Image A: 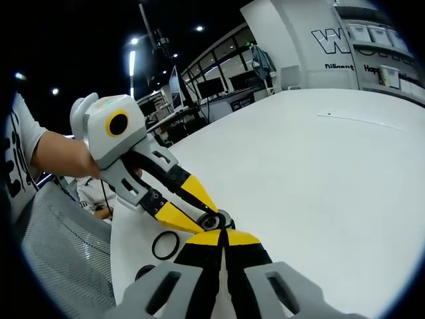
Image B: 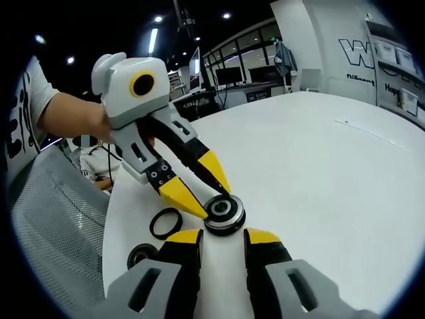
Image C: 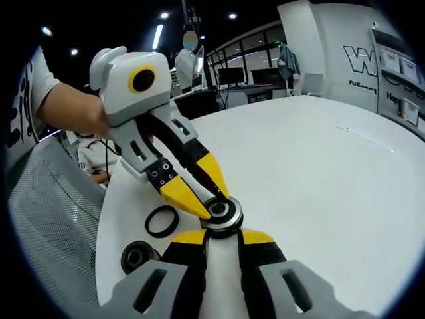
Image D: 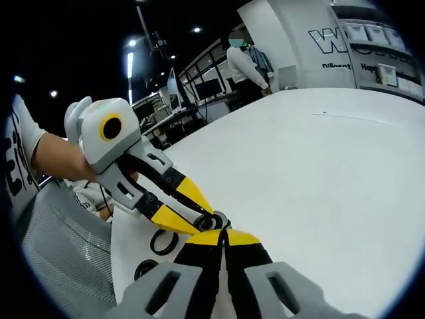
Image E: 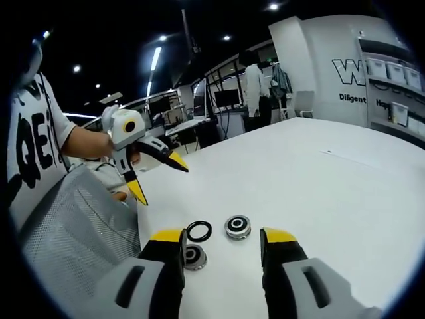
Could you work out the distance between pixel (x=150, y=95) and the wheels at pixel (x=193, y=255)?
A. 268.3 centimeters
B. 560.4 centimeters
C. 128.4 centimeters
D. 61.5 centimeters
B

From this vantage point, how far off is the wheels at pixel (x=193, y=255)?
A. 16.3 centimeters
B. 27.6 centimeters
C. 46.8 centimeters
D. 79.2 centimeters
A

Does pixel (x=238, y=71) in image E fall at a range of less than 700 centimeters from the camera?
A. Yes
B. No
A

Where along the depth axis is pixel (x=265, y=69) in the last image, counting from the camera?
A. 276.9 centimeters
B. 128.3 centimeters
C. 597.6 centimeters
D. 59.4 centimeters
A

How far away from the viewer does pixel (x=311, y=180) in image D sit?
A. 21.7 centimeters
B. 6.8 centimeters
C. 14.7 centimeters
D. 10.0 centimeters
C

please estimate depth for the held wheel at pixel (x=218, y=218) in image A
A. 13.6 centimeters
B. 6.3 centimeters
A

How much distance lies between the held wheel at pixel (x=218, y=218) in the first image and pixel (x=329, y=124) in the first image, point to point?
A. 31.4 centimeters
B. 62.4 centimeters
A

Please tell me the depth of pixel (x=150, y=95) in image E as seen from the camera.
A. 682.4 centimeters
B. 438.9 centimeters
B

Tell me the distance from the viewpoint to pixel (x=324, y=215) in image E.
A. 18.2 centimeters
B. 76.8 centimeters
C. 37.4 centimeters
A

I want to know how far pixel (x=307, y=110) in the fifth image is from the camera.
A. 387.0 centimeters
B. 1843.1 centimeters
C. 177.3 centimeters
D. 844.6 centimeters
C

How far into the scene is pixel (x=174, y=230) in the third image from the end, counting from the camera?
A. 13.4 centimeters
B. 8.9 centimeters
A

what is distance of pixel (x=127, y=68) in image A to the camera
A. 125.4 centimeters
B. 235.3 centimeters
B

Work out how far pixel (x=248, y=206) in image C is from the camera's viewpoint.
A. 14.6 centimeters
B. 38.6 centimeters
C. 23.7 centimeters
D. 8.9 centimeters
A

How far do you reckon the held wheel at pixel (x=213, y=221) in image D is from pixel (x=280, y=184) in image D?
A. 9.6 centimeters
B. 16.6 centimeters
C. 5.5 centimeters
A

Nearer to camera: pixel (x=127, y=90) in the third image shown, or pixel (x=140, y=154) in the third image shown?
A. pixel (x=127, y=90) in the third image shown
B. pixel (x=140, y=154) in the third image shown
A

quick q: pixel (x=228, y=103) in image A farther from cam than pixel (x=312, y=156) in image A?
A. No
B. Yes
B

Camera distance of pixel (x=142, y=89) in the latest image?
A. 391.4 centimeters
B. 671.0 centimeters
A

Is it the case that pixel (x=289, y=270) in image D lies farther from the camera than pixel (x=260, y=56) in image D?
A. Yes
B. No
B

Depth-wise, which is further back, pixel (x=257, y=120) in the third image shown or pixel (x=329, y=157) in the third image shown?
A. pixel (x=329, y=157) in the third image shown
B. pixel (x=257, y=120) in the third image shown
B

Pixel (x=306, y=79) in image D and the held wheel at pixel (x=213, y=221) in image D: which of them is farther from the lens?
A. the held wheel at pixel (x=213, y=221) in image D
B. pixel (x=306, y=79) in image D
B

